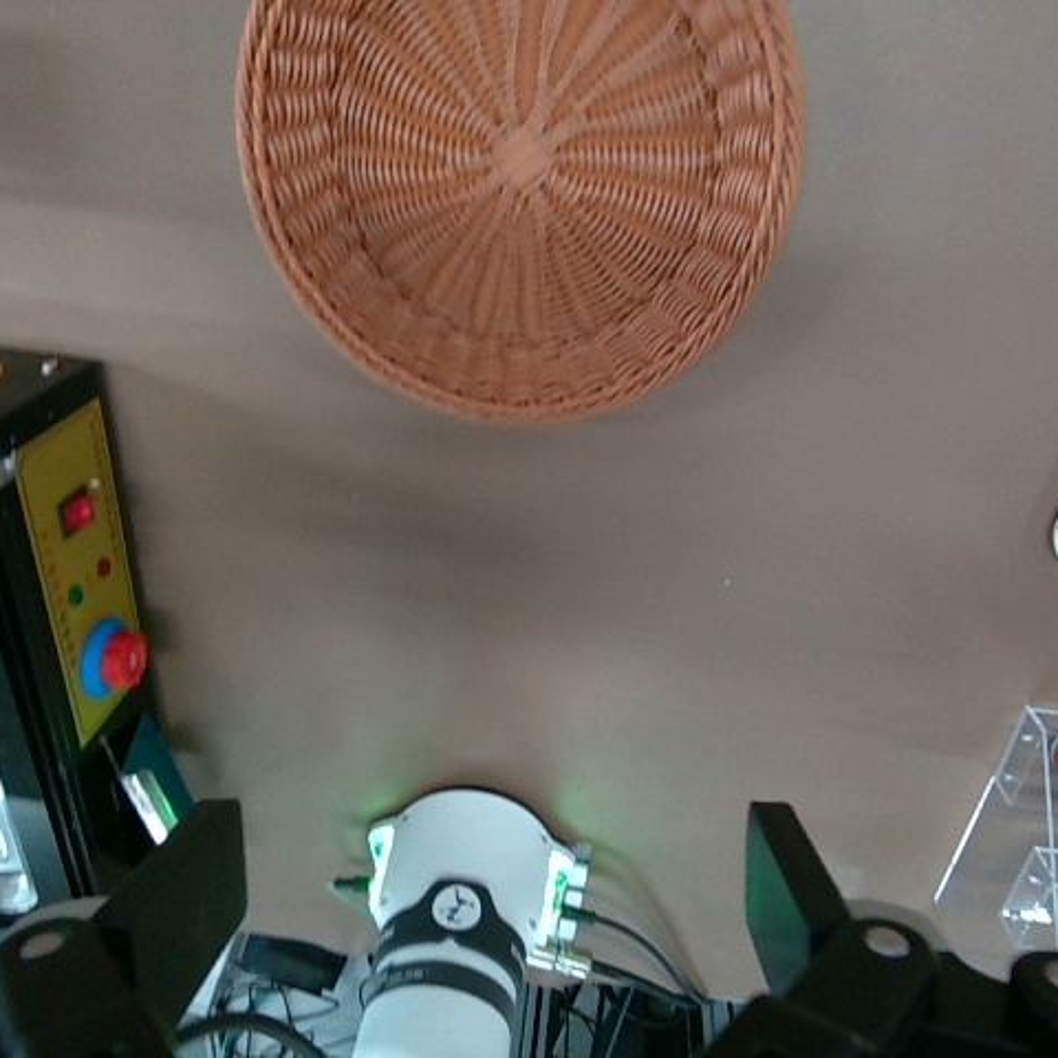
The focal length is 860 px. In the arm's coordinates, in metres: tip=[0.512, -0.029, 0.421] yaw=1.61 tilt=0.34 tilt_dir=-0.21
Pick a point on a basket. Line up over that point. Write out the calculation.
Basket: at (523, 199)
Where the gripper would land: (597, 313)
Error right in the picture ~ -0.043 m
Error up in the picture ~ 0.065 m
Picture right, in the arm's axes = (cos(yaw), sin(yaw)) = (cos(1.61), sin(1.61)) = (-0.039, 0.999)
Picture up, in the arm's axes = (-sin(yaw), cos(yaw)) = (-0.999, -0.039)
Move = error right * picture right + error up * picture up = -0.043 * (-0.039, 0.999) + 0.065 * (-0.999, -0.039) = (-0.063, -0.045) m
New position = tip + move = (0.512, -0.029) + (-0.063, -0.045) = (0.449, -0.074) m
Distance to move = sqrt((-0.063)**2 + (-0.045)**2) = 0.077 m
Lined up before the move (within 0.02 m)? 0.077 >= 0.02, so no
